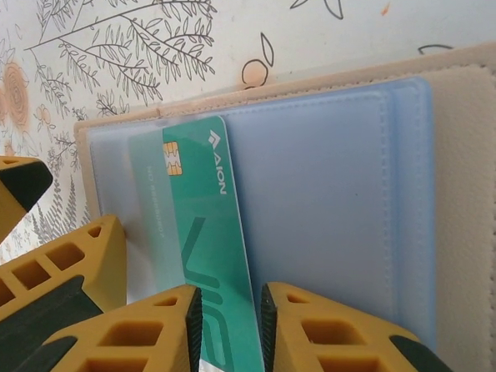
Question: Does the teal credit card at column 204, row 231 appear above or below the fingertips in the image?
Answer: Above

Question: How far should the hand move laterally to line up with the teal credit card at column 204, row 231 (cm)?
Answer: Left 0.9 cm

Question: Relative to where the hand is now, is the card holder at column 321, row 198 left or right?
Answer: Right

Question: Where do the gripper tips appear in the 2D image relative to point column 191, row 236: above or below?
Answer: Below

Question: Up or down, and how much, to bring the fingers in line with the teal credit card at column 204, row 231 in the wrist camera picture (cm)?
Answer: Up 0.9 cm

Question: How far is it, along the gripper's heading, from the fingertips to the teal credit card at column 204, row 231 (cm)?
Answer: 2.1 cm

